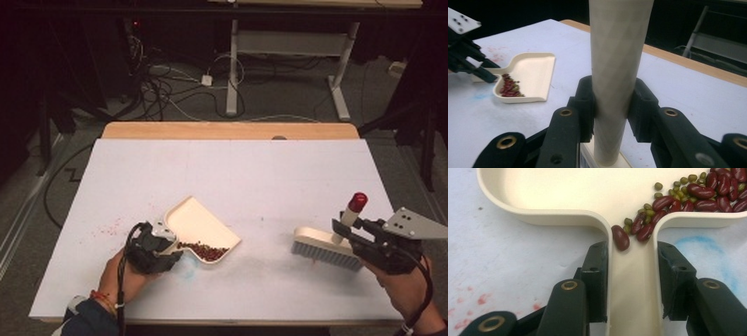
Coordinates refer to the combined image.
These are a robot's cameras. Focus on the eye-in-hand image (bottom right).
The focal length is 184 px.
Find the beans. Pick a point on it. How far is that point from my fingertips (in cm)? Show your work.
Where the fingertips would meet: pixel (629, 261), depth ≈ 10.8 cm
Beans: pixel (695, 193), depth ≈ 10.7 cm
Forward = object depth − fingertip depth = 10.7 − 10.8 = -0.1 cm
Right of the fingertips ≈ 3.9 cm
Down from the fingertips ≈ -4.0 cm
Total distance = √(forward² + right² + down²) = √((-0.1)² + 3.9² + (-4.0)²) = 5.6 cm
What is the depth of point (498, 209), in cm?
12.0
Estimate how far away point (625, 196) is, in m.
0.115
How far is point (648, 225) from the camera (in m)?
0.104
